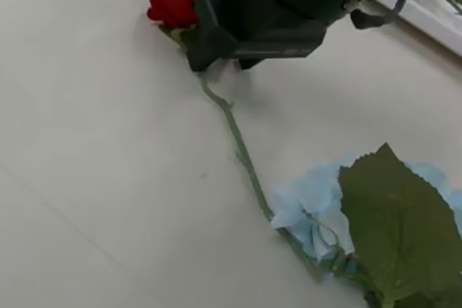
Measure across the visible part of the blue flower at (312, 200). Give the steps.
True size ≈ 6.5 cm
Opposite edges: (312, 257), (313, 167)
Size in pixels = √((313 − 312)² + (257 − 167)²) = 90 px
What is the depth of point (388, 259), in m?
0.332
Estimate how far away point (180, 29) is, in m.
0.508
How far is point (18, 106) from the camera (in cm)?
38.8
